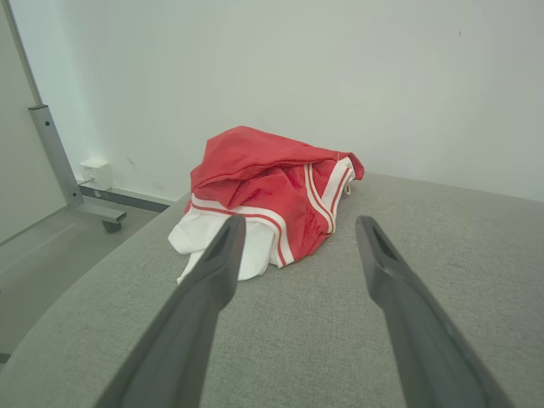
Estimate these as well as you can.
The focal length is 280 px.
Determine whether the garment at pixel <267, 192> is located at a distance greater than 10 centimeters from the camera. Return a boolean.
True
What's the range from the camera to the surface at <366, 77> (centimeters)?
Roughly 58.2 centimeters.
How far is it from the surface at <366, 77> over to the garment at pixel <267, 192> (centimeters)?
Roughly 44.9 centimeters.
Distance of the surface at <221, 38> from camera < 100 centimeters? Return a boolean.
True
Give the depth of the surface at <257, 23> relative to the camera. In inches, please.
Roughly 24.0 inches.
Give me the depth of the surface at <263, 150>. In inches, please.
Roughly 12.3 inches.
